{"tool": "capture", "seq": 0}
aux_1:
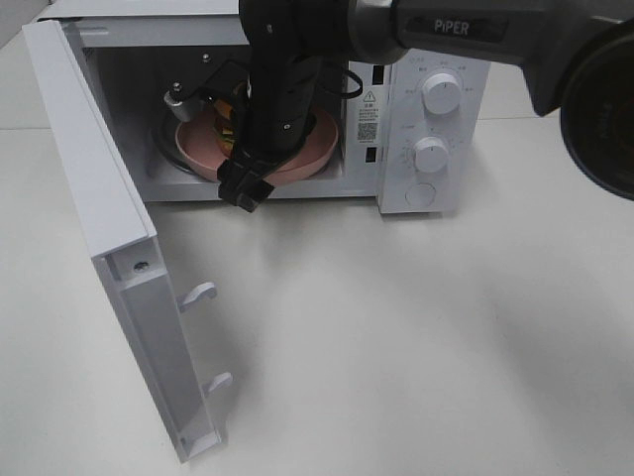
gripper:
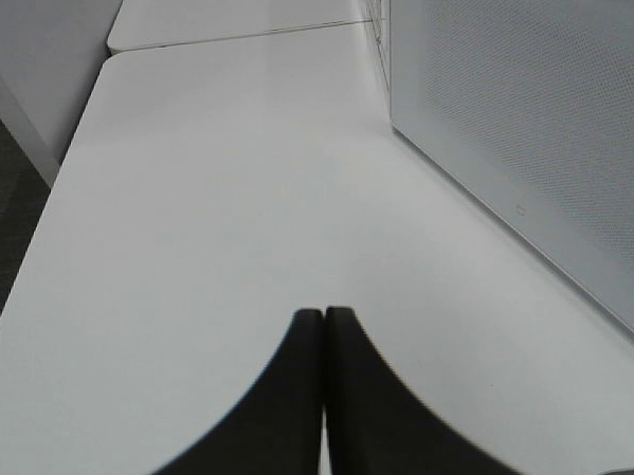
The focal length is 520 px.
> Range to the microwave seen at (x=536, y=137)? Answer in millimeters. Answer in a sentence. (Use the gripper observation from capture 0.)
In camera coordinates, the microwave seen at (x=536, y=137) has a depth of 358 mm.
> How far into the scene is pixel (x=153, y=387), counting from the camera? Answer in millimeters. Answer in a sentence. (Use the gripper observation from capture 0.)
Relative to the camera, pixel (x=153, y=387) sits at a depth of 396 mm.
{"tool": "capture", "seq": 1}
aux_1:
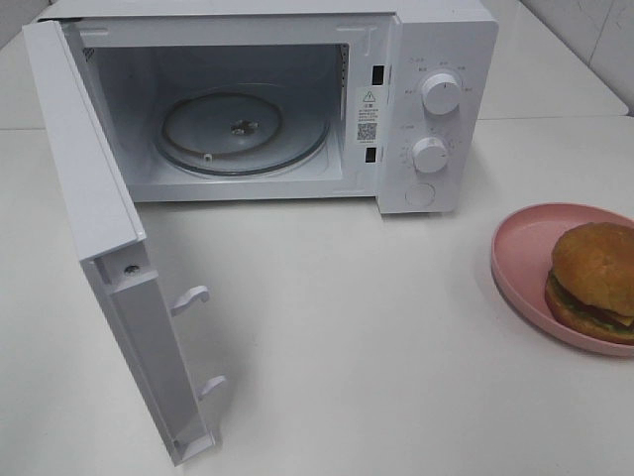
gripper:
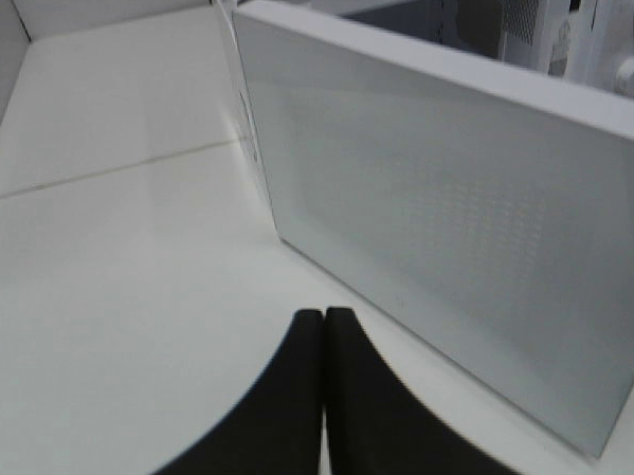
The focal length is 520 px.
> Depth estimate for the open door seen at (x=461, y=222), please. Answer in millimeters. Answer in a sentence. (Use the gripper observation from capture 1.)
The z-distance from the camera to the open door seen at (x=461, y=222) is 334 mm.
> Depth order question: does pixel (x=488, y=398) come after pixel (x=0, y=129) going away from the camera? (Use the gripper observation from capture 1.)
no
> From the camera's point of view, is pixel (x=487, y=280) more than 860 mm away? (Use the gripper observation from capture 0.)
no
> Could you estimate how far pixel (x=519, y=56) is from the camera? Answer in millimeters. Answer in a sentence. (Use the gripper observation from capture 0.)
Along the camera's viewing axis, pixel (x=519, y=56) is 337 mm out.
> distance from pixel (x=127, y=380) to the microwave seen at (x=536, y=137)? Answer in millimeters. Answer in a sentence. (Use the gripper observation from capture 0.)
The microwave seen at (x=536, y=137) lies at a distance from pixel (x=127, y=380) of about 344 mm.
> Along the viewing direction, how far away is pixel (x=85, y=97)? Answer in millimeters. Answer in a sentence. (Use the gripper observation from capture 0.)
From where the picture was taken, pixel (x=85, y=97) is about 671 mm away.
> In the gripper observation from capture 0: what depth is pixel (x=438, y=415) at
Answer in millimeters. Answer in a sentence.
The camera's distance to pixel (x=438, y=415) comes out to 359 mm.
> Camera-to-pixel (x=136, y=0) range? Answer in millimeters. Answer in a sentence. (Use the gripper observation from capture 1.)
The z-distance from the camera to pixel (x=136, y=0) is 1062 mm.
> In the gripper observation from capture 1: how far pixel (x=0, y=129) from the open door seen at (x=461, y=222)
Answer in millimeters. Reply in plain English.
Straight-line distance, pixel (x=0, y=129) to the open door seen at (x=461, y=222): 760 mm.
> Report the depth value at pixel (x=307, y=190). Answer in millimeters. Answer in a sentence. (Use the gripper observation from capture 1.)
Measured from the camera, pixel (x=307, y=190) is 474 mm away.
